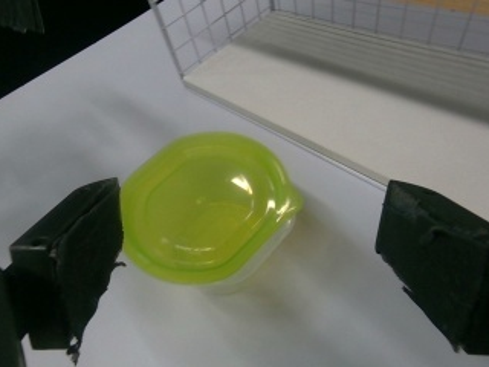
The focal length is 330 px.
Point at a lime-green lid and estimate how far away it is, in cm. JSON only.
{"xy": [211, 207], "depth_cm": 20.1}
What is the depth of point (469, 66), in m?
0.273
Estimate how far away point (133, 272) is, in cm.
24.7
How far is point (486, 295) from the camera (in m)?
0.062
